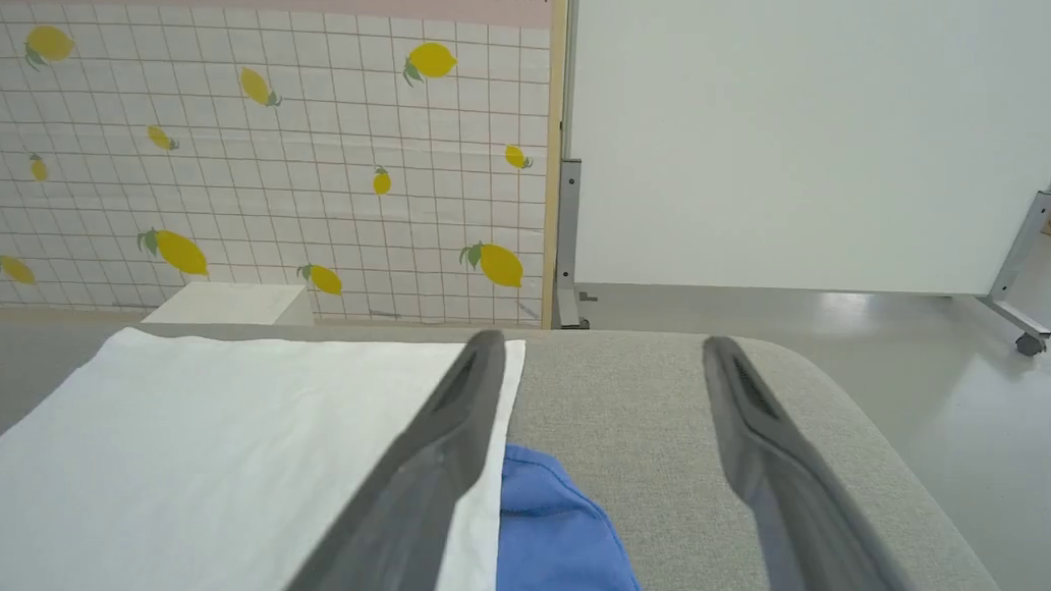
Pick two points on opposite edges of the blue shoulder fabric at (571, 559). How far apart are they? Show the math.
Real span: about 7.0 cm
Opposite edges: (498, 557), (628, 562)
Span in the image = sqrt((628 - 498)^2 + (562 - 557)^2) = 130 px
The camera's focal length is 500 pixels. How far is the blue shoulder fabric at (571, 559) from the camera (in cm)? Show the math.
Depth = focal length * real span / span in the image = 500 * 7.0 / 130 = 26.9 cm
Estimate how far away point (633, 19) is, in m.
0.92
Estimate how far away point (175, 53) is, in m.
0.76
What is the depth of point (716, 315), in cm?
131.6
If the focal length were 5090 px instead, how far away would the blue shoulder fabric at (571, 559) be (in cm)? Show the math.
Depth = focal length * real span / span in the image = 5090 * 7.0 / 130 = 274.1 cm
